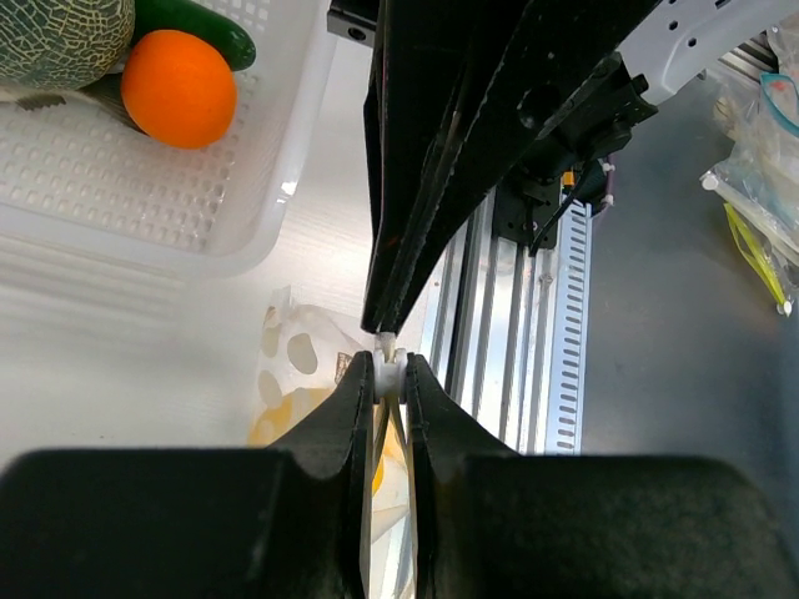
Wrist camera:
In a swap of the orange fruit at (179, 86) and the grey-green melon, is the orange fruit at (179, 86)'s trip across the image toward the right or left?
=> left
Which side, right or left, should the arm veer to avoid clipping the grey-green melon?
=> right
Would the orange fruit at (179, 86) mostly fit inside a crop of the image's left half?
=> yes
